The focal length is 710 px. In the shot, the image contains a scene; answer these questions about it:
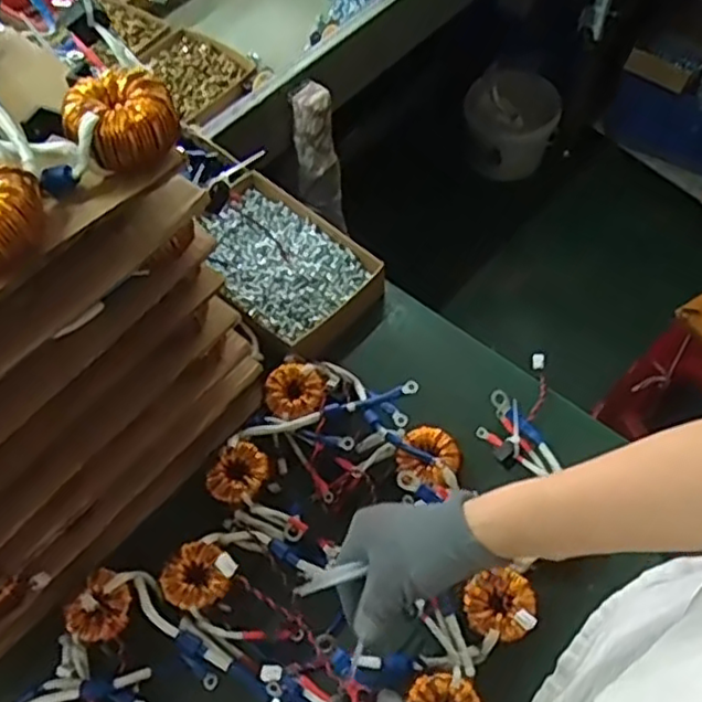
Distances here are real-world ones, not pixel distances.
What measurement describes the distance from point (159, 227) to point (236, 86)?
0.598 m

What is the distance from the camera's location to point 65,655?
1.920 feet

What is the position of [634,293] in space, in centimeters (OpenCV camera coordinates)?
(64.6, -13.2, 163.1)

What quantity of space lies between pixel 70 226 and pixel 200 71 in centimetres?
68.4

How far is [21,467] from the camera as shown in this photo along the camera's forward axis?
49.4 cm

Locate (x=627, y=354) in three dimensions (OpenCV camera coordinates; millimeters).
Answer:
(665, 9, 1718)

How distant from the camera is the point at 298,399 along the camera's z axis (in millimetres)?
677

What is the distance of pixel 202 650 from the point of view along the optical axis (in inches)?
22.63

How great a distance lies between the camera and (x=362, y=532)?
1.602 ft

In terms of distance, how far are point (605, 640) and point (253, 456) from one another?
32.4 cm

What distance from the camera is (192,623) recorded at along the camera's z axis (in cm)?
58.4

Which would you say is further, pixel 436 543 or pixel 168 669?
pixel 168 669

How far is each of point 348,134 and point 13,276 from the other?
1541mm

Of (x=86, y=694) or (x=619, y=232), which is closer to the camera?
(x=86, y=694)

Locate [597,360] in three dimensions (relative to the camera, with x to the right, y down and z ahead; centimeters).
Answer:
(60.9, 2.3, 176.5)

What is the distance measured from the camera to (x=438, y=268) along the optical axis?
190.8cm

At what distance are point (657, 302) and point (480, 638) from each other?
1.234 metres

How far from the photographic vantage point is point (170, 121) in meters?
0.419

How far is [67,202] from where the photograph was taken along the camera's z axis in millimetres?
412

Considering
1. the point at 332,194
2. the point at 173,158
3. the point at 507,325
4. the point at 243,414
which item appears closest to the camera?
the point at 173,158

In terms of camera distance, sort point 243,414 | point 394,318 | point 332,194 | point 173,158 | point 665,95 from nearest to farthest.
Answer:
1. point 173,158
2. point 243,414
3. point 394,318
4. point 332,194
5. point 665,95

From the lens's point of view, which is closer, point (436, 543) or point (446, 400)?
point (436, 543)

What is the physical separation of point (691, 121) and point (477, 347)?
1125mm
